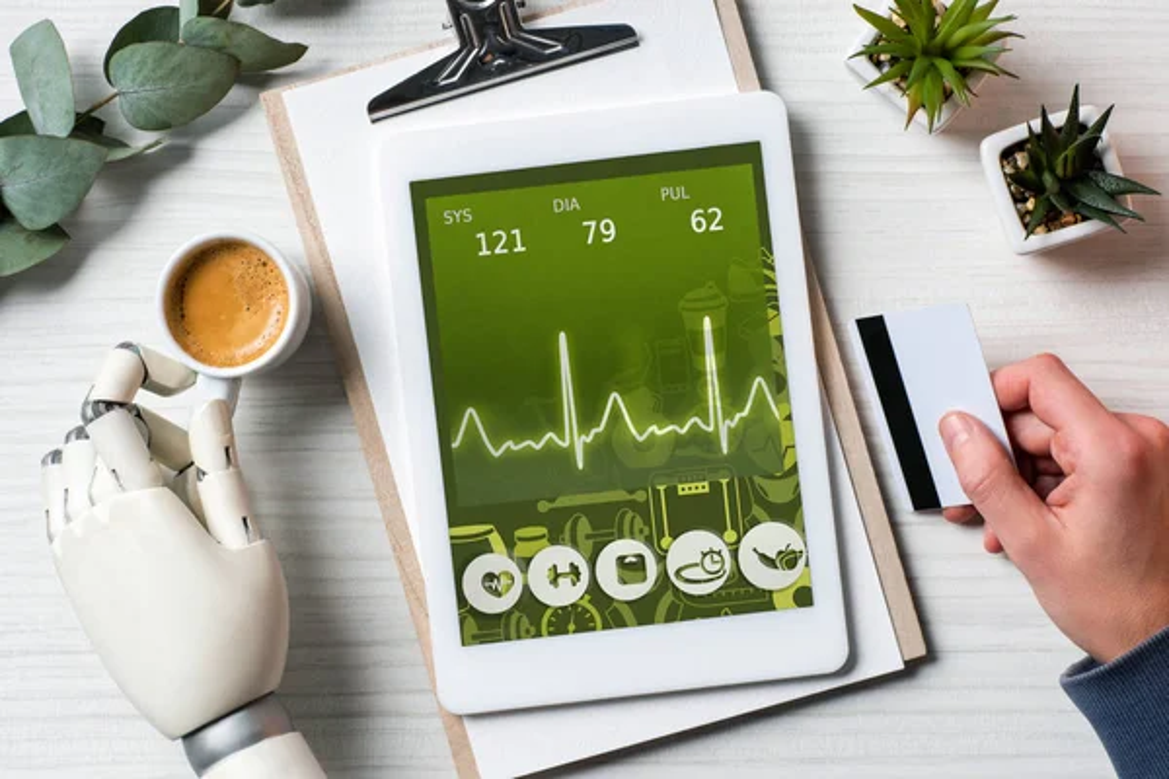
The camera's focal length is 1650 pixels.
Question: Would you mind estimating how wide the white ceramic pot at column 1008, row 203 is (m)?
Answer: Around 0.06 m

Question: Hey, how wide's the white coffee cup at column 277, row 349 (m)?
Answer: Around 0.06 m

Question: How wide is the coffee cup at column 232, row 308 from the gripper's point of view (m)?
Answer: Around 0.06 m

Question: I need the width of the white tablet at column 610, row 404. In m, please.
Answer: Around 0.17 m

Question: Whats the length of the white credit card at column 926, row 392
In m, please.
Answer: Around 0.08 m

